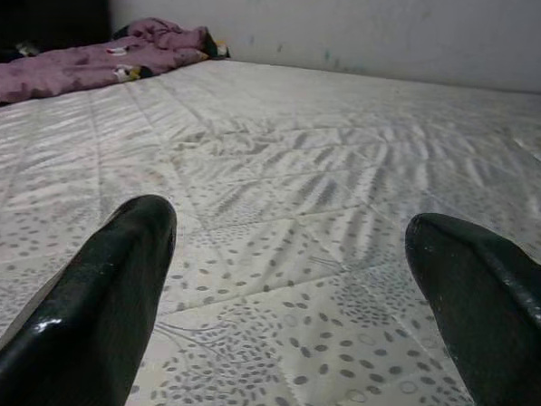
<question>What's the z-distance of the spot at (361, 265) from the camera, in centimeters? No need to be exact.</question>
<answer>34 cm.</answer>
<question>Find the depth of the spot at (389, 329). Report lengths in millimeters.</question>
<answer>270 mm.</answer>
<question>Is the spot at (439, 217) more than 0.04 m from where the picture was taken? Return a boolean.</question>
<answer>True</answer>
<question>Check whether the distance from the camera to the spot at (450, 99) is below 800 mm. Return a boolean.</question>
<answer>False</answer>
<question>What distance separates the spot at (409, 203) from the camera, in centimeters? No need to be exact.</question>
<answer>45 cm.</answer>
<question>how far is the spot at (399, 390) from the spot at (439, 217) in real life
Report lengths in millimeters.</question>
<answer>178 mm.</answer>
